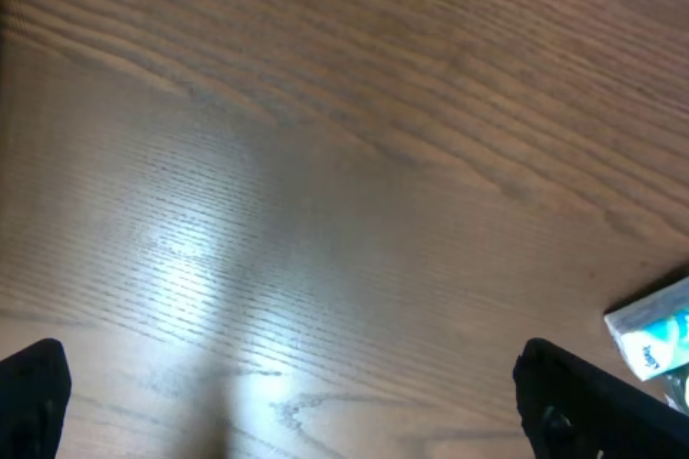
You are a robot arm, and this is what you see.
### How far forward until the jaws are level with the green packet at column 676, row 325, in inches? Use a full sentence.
Projected onto the approach axis, the distance from the fingertips to the green packet at column 676, row 325 comes to 7.2 in.

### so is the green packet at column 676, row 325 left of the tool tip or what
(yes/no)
no

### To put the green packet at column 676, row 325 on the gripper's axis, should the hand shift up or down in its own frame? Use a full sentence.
For pointing at the green packet at column 676, row 325, the required vertical shift in the gripper frame is down.

